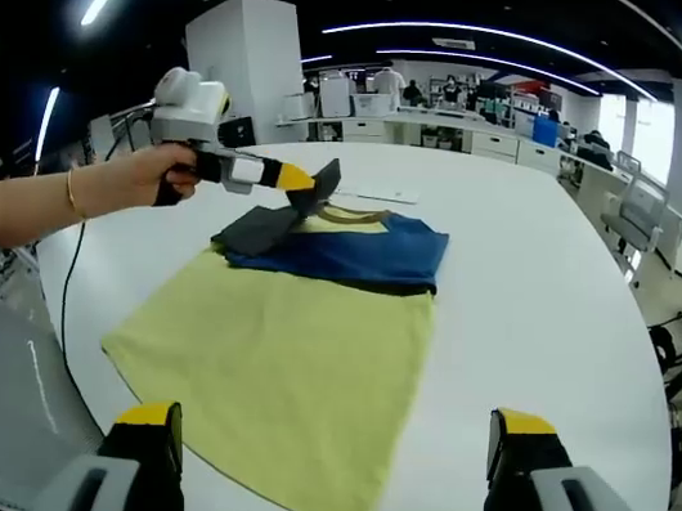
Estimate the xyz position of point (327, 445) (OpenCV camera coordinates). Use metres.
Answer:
(-0.008, 0.136, 0.159)

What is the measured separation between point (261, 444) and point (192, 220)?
0.500 metres

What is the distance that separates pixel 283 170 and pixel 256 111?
8.994 ft

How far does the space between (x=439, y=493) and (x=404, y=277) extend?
22.6 centimetres

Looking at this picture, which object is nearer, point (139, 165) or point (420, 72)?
point (139, 165)

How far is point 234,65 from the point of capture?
223.4 centimetres

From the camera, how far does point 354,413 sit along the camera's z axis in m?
0.180

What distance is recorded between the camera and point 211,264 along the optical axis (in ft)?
1.197

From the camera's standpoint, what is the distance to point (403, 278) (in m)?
0.301

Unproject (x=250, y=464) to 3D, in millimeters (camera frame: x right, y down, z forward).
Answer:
(-66, 151, 147)

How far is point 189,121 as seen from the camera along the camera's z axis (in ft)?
0.627

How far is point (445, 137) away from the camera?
4084mm

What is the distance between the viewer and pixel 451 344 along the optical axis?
8.94 inches

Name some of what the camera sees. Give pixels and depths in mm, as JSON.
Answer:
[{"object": "dark grey sleeve", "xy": [260, 225], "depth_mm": 434}, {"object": "blue sleeve", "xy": [349, 249], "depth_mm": 366}, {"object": "white table", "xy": [550, 288], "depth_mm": 279}, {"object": "white pillar", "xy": [248, 75], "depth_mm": 2252}]

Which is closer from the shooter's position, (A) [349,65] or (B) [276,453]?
(B) [276,453]

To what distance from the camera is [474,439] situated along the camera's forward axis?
14.8 centimetres

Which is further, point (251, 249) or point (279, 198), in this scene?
point (279, 198)

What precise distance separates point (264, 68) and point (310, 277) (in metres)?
3.051
